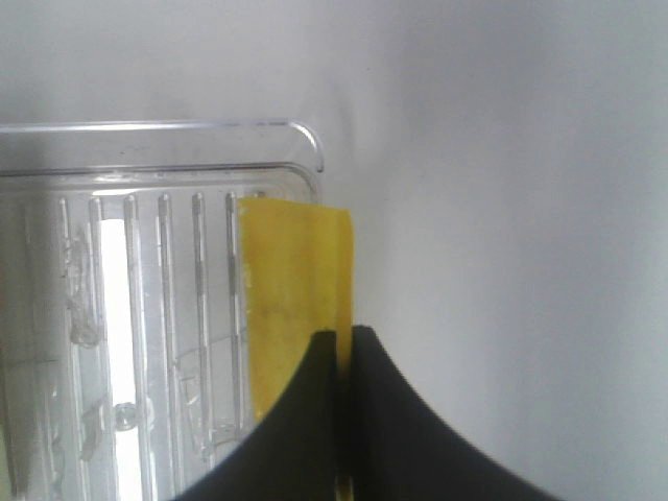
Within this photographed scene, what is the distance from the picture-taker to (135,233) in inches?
7.21

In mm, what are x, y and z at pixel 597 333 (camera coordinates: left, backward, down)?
(-104, -207, 40)

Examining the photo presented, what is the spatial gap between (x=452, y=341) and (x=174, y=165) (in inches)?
4.78

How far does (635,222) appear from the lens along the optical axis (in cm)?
20.3

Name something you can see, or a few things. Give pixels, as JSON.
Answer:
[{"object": "cheese", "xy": [293, 293]}]

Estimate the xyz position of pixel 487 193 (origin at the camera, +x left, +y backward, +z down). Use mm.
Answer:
(-57, -195, -14)

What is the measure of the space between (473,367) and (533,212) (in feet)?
0.210

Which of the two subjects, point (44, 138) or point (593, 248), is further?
point (593, 248)

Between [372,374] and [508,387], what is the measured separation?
0.435ft

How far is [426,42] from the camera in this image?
0.609ft

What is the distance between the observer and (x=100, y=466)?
19.1 cm

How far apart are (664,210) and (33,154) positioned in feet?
0.753

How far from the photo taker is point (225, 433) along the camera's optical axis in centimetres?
19.5

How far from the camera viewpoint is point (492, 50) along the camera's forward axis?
188mm

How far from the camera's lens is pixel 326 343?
0.353 feet

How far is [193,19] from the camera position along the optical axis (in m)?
0.177

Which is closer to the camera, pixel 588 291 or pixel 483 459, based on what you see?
pixel 483 459
